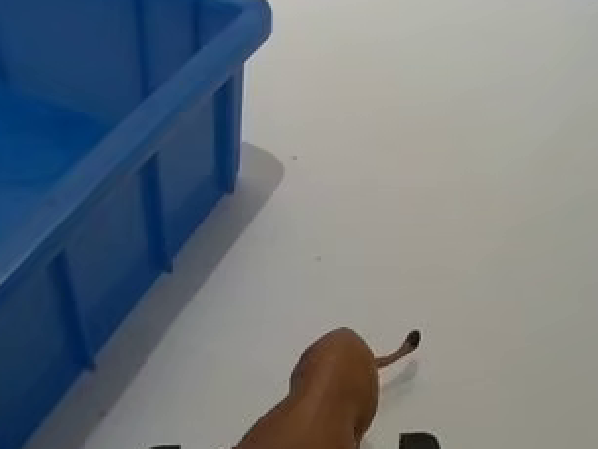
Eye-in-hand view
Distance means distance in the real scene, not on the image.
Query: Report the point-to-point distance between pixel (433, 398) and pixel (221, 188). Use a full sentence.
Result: Pixel (221, 188) lies at a distance from pixel (433, 398) of about 11.3 centimetres.
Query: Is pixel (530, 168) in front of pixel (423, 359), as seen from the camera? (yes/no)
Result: no
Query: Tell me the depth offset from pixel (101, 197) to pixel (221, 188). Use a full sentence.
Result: Subtracting the depth of pixel (101, 197) from that of pixel (221, 188) gives 9.6 centimetres.
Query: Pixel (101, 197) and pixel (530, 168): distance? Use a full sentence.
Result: Going straight from pixel (101, 197) to pixel (530, 168) covers 19.6 centimetres.
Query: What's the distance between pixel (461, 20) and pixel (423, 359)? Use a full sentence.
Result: Pixel (423, 359) lies at a distance from pixel (461, 20) of about 22.5 centimetres.
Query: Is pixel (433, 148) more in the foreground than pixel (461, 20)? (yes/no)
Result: yes
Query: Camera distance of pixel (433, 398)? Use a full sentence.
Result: The depth at pixel (433, 398) is 23.9 centimetres.
